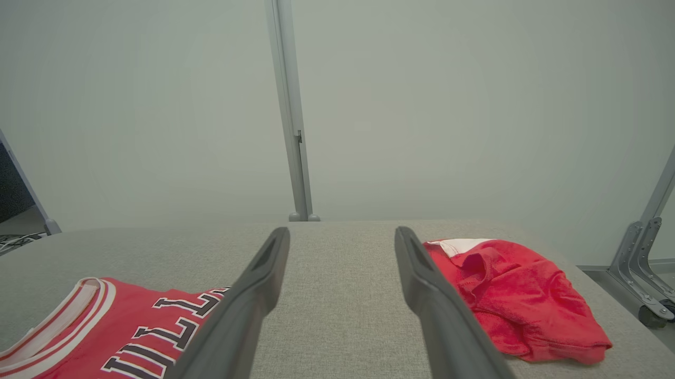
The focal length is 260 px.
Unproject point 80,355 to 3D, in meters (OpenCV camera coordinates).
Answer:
(-0.235, 0.133, 0.228)

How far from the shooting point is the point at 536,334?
23.2 cm

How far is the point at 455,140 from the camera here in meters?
0.69

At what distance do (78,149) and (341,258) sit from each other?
3.258 feet

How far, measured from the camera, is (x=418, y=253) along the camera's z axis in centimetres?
8.9

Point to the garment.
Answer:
(517, 295)

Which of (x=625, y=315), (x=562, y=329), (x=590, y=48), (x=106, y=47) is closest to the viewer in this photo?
(x=562, y=329)

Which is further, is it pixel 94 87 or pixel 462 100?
pixel 94 87

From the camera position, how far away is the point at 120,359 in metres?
0.21

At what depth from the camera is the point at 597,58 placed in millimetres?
568

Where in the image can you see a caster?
[653, 319]

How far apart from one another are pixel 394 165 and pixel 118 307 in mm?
654

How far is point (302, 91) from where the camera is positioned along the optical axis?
68.0 centimetres

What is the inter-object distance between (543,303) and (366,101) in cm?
57.4

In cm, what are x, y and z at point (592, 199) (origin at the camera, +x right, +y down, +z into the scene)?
(72.6, -3.3, 71.1)

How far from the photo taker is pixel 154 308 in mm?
257

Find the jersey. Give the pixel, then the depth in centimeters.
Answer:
(105,326), 25.5 centimeters

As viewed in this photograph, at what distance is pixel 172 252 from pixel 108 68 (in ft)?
2.15

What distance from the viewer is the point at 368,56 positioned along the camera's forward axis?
0.63 meters

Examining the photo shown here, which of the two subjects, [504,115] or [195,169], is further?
[195,169]
